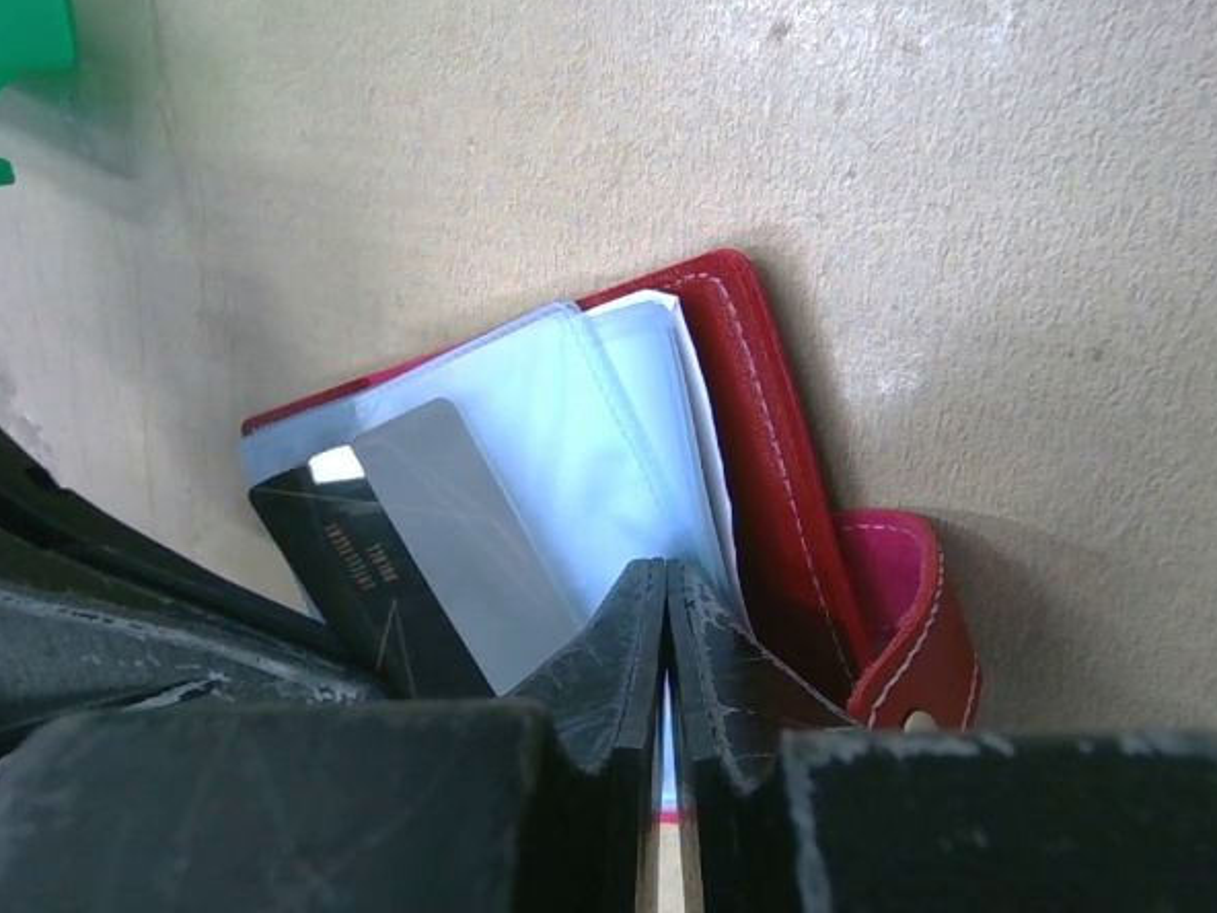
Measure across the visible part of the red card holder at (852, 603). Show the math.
True size: about 6.9 cm
Edge pixels: (674, 266), (914, 713)
Size in the image = sqrt((914 - 674)^2 + (713 - 266)^2) = 507 px
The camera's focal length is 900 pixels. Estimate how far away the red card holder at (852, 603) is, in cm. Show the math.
Depth = focal length * true size / size in the image = 900 * 6.9 / 507 = 12.2 cm
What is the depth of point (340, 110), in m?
0.167
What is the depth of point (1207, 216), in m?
0.094
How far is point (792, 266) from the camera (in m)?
0.124
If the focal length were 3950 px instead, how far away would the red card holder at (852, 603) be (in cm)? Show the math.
Depth = focal length * true size / size in the image = 3950 * 6.9 / 507 = 53.8 cm
